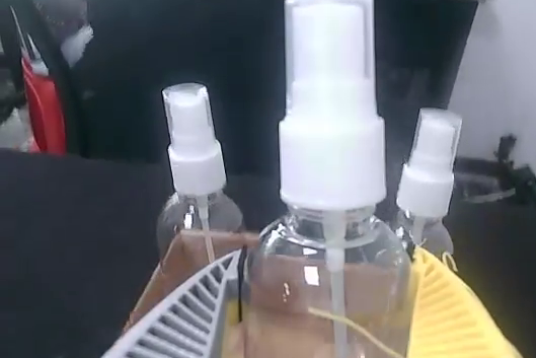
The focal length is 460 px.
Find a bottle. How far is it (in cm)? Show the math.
Pixel: (424, 195)
Endpoints: (401, 180), (453, 183)
Span in the image = sqrt((453 - 401)^2 + (183 - 180)^2) = 52 px
True span: about 2.2 cm
Depth = focal length * true span / span in the image = 460 * 2.2 / 52 = 19.5 cm
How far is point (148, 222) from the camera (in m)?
0.366
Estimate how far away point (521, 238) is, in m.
0.404
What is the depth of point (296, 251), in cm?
11.0
